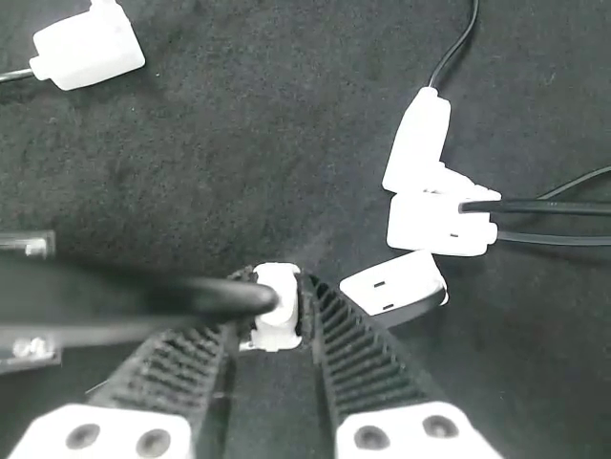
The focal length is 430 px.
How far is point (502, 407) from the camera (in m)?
0.23
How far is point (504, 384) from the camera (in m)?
0.23
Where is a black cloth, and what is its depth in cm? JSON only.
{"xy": [230, 155], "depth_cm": 24.5}
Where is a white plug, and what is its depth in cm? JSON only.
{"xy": [88, 48], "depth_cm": 22.8}
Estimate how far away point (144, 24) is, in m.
0.25
